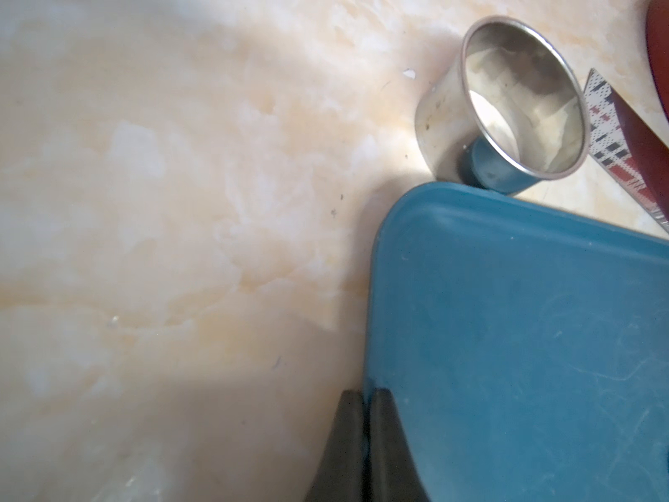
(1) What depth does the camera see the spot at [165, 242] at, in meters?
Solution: 0.097
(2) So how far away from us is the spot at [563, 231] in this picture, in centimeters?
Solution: 13.7
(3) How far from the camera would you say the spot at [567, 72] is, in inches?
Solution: 4.7
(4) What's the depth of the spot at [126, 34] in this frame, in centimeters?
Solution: 10.8
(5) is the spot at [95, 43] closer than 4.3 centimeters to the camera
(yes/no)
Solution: No
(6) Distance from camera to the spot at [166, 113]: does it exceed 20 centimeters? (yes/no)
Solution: No
